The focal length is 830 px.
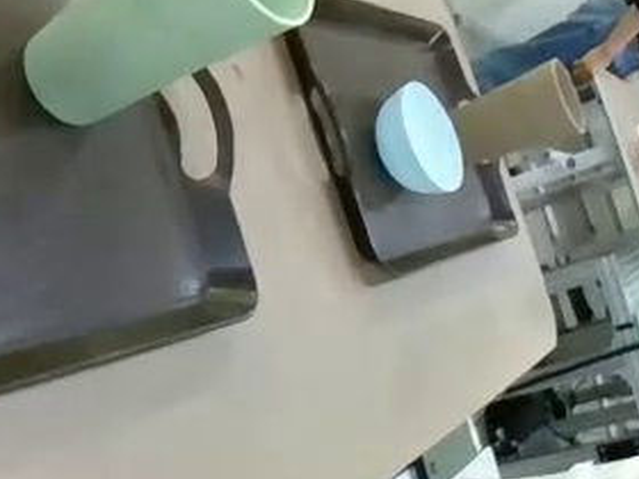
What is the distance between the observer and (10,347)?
435 millimetres

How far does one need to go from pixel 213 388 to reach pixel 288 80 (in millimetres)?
368

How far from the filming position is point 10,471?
41.9cm

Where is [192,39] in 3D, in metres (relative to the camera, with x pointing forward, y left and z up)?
(0.436, 0.068, 0.109)

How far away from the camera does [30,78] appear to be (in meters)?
0.50

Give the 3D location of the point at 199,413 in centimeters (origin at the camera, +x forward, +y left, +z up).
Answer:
(58.9, 8.7, -12.7)

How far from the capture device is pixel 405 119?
87.8 cm

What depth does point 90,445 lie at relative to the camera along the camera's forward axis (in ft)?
1.58

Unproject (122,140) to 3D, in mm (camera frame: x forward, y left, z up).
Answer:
(589, 143, 73)

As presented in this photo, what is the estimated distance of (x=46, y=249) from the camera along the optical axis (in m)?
0.49

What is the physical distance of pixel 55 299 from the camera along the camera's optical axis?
481 millimetres

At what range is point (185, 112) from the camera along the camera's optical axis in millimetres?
658

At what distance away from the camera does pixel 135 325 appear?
538 mm
